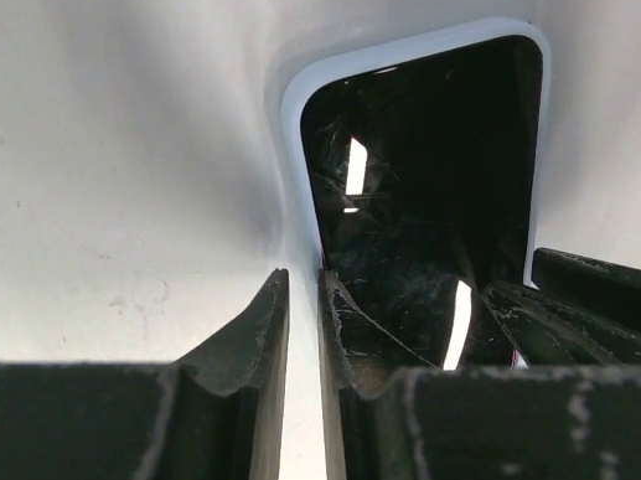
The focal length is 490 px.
(1) What margin of depth does pixel column 304, row 106 have over pixel column 282, row 339 (centimetres)?
Solution: That's about 2.3 cm.
(2) How far off is pixel column 19, row 42 from whoever took this picture (centimetres)?
Solution: Looks like 10.5 cm.
(3) Is pixel column 295, row 300 less than 26 cm out from the lens?
Solution: yes
(4) How far is pixel column 65, row 72 from where the picture was taken (centimetres)?
Solution: Its depth is about 11.1 cm.
(5) In this picture, how far from the camera is pixel column 341, row 6 (centimetres)?
Solution: Around 12.0 cm.
(6) Determine whether pixel column 156, row 146 is positioned at a distance of less than 30 cm from the camera.
Solution: yes
